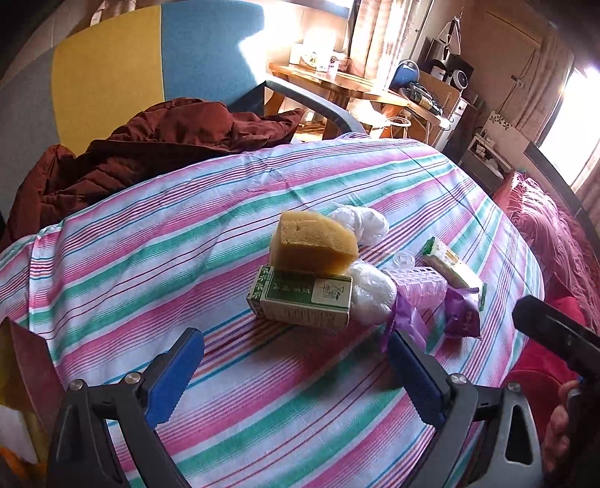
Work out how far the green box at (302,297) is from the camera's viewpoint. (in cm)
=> 15.5 cm
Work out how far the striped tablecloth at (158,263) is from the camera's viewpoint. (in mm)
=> 184 mm
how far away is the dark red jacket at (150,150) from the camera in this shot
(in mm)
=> 280 mm
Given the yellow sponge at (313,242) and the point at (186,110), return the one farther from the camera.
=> The point at (186,110)
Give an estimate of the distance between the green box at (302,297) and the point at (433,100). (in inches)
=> 75.8 in
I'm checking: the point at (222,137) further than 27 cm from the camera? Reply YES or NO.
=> YES
